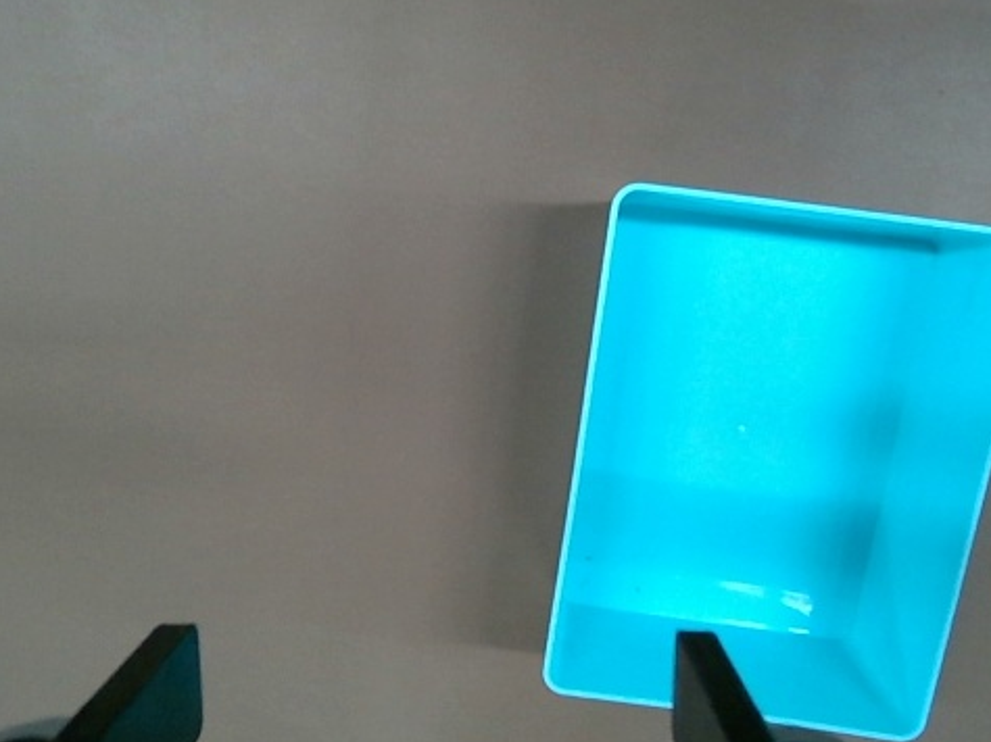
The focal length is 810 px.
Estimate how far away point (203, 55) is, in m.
0.527
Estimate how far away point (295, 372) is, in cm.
56.1
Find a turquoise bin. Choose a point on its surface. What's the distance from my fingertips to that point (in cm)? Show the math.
Where the fingertips would meet: pixel (444, 645), depth ~ 16.4 cm
Turquoise bin: pixel (800, 378), depth ~ 53.6 cm
Forward = object depth - fingertip depth = 53.6 - 16.4 = 37.2 cm
Right of the fingertips ~ 21.2 cm
Down from the fingertips ~ -4.2 cm
Straight-line distance = sqrt(forward**2 + right**2 + down**2) = sqrt(37.2**2 + 21.2**2 + (-4.2)**2) = 43.0 cm
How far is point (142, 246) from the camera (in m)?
0.552
